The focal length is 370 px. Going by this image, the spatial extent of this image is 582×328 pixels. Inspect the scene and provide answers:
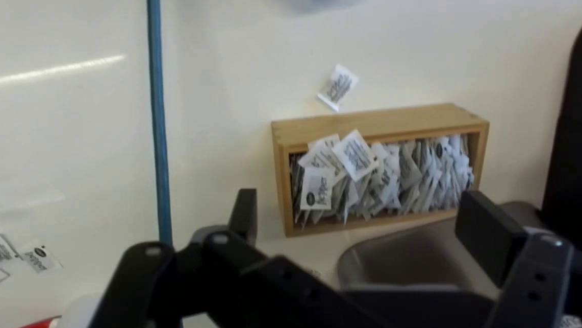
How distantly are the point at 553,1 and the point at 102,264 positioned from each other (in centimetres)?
49.3

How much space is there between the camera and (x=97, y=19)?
0.943 ft

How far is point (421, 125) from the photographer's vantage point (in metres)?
0.31

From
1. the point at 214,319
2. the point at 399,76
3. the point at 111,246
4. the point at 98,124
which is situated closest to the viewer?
the point at 214,319

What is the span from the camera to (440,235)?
38.9 cm

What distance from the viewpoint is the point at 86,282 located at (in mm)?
389

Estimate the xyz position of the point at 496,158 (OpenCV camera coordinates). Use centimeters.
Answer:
(21.5, -0.6, 39.6)

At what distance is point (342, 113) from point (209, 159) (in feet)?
0.43

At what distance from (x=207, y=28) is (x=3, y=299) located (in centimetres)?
34.7

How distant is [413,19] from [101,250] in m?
0.37

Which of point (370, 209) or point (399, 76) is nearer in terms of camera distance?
point (370, 209)

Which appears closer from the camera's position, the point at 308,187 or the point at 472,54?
the point at 308,187

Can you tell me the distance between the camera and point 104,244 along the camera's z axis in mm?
373

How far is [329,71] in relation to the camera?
33.0 centimetres

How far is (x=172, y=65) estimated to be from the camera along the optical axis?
30.9 cm

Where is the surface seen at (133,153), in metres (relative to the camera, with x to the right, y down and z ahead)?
(-0.142, -0.010, 0.336)

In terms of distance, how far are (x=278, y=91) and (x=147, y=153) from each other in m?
0.13

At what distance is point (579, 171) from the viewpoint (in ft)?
1.21

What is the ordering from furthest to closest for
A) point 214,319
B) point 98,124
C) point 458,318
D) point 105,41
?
1. point 98,124
2. point 105,41
3. point 214,319
4. point 458,318

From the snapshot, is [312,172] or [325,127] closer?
[312,172]

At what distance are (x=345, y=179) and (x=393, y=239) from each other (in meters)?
0.14

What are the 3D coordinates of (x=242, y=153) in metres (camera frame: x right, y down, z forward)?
(-0.046, -0.010, 0.351)

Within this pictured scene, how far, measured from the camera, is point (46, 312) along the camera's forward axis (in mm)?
397
